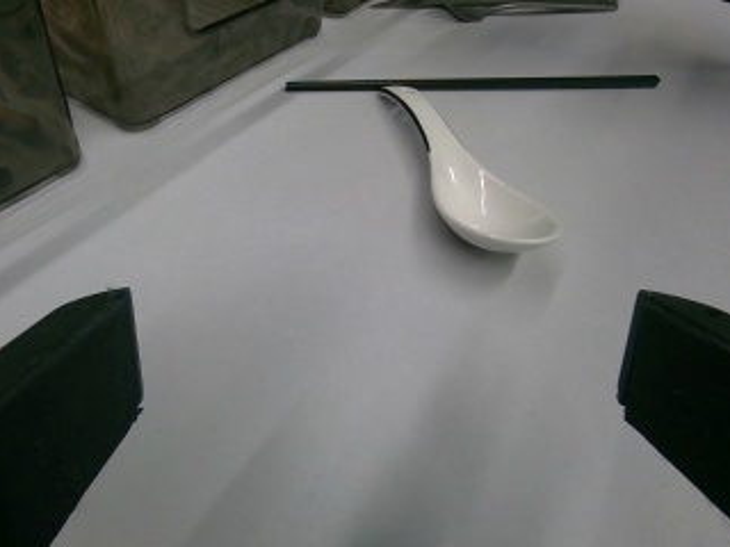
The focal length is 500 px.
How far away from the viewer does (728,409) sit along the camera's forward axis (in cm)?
6.9

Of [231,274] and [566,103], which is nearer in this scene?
[231,274]

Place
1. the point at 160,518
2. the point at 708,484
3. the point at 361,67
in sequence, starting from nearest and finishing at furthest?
the point at 708,484
the point at 160,518
the point at 361,67

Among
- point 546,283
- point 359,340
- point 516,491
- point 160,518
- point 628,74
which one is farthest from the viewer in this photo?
point 628,74

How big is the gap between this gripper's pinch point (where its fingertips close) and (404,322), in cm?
5.8

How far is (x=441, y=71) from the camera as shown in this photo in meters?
0.293

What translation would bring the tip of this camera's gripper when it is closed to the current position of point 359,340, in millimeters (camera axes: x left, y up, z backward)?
(5, -15, -49)

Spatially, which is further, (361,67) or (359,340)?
(361,67)

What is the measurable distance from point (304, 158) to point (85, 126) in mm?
95

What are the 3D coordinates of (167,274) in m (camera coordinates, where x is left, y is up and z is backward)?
(0.067, 0.000, -0.165)

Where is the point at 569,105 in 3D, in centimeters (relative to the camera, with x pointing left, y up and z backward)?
(-11.8, 9.7, -29.3)

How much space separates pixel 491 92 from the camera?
28.8 cm

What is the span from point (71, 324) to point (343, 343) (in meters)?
0.101

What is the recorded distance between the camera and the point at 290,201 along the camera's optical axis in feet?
0.653

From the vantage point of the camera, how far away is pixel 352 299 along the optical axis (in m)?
0.173

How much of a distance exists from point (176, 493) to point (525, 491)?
95 mm

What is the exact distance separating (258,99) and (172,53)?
49mm

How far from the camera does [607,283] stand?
0.202 metres

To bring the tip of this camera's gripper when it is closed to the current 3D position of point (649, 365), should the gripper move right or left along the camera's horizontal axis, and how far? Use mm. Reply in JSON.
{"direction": "right", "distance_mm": 42}

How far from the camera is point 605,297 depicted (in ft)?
0.645

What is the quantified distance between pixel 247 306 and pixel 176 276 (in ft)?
0.089

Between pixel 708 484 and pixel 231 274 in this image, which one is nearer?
pixel 708 484

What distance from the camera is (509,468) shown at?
144 millimetres

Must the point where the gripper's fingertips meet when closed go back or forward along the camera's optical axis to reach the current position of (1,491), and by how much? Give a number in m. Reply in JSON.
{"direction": "back", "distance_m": 0.064}

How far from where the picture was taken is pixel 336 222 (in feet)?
0.643

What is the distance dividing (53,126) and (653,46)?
39.7cm

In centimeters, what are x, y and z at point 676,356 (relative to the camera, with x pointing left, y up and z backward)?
(-4.6, -1.2, -7.6)
